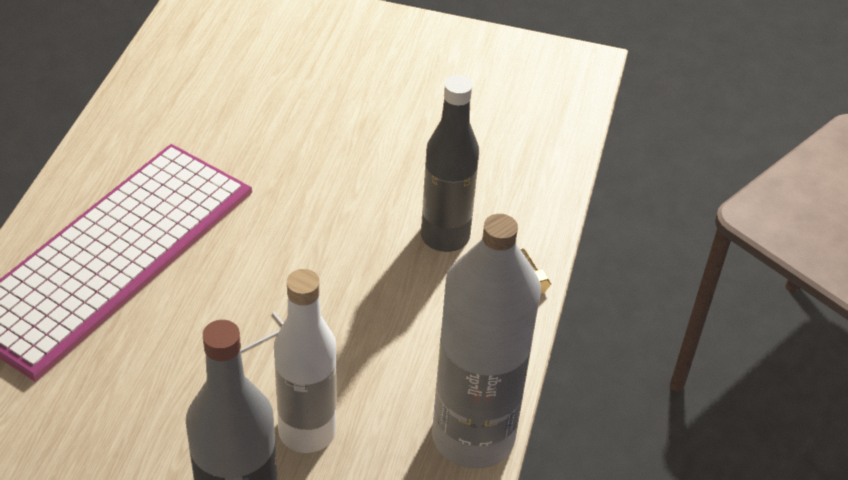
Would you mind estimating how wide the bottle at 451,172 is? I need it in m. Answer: About 0.06m.
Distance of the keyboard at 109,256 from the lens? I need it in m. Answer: About 1.48m.
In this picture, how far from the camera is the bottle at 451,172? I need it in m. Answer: About 1.44m.
